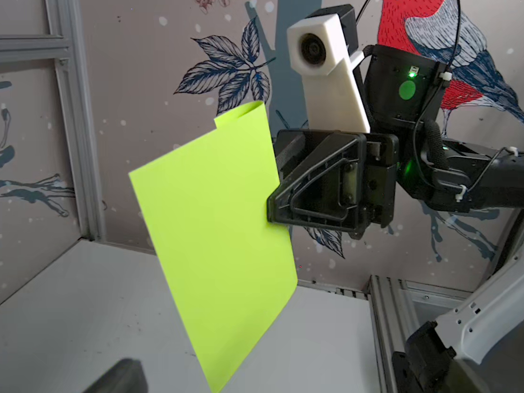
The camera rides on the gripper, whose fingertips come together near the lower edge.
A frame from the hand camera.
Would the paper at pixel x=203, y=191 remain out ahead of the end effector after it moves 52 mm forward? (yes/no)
yes
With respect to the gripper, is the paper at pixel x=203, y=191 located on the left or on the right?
left
